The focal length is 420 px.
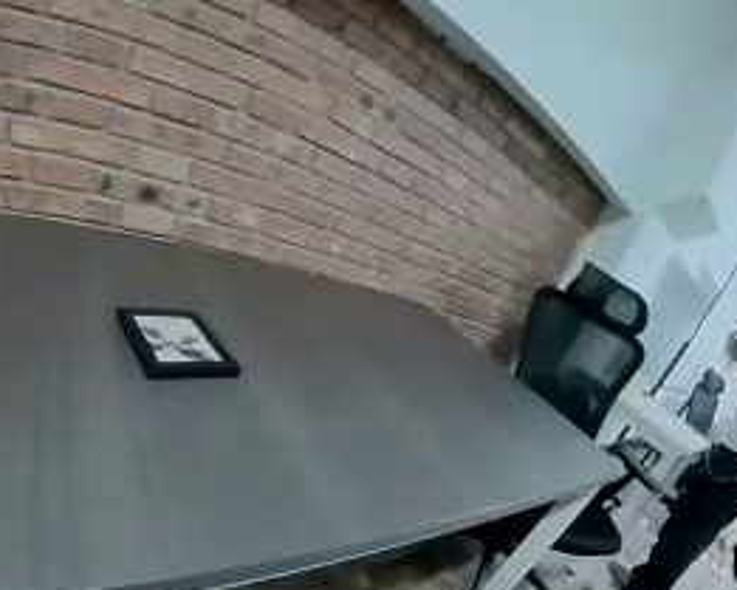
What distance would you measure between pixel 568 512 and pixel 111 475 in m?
0.962

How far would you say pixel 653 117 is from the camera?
141.8 cm

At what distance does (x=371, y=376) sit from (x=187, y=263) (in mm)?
446

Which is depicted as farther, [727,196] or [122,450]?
[727,196]

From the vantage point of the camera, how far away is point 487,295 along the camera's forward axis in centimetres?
159.3

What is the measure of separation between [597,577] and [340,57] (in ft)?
7.274

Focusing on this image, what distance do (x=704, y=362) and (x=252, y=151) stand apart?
333.0 centimetres

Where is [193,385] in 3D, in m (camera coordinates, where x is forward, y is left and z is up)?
(0.483, 0.205, -0.097)

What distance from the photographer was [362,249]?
4.052 ft

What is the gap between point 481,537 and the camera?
1.467 meters

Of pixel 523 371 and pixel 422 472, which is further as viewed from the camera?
pixel 523 371

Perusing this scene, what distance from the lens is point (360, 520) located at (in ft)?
1.219

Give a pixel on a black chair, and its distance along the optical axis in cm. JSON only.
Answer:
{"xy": [580, 342], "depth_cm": 152.3}

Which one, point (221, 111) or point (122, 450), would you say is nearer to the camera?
point (122, 450)

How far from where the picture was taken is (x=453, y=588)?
48.06 inches

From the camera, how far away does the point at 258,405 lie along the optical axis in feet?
1.633

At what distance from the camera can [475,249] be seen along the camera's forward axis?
146.6 centimetres

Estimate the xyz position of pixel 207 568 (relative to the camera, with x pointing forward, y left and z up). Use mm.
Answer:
(263, 125, -190)
